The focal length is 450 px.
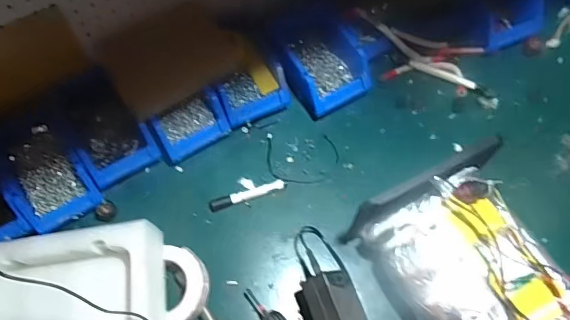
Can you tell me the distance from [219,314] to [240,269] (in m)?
0.08

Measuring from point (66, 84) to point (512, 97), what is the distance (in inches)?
30.22

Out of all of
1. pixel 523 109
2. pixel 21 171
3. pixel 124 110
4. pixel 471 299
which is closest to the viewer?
pixel 471 299

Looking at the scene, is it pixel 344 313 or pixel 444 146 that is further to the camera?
pixel 444 146

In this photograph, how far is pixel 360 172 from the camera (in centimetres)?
78.8

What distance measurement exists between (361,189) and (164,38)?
0.45 meters

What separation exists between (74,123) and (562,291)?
767 millimetres

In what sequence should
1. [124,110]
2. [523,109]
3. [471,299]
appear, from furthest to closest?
[523,109] → [124,110] → [471,299]

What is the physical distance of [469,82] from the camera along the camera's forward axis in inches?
33.32

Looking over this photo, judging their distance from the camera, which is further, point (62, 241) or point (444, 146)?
point (444, 146)

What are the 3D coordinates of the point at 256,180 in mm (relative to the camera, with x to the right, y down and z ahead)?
(-51, 35, 768)

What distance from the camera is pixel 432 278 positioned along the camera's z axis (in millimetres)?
621

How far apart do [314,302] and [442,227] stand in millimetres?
205

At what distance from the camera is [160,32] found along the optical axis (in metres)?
0.83

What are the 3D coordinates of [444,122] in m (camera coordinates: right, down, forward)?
(0.276, -0.063, 0.832)

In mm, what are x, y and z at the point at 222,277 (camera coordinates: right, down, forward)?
(-100, 186, 699)

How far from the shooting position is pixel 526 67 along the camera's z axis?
0.88m

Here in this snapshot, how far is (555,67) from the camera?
2.902 ft

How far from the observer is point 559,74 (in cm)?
87.8

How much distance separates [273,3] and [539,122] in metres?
0.51

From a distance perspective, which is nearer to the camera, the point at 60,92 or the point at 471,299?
the point at 471,299

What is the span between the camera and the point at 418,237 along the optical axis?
2.093 ft

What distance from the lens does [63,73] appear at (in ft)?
2.34
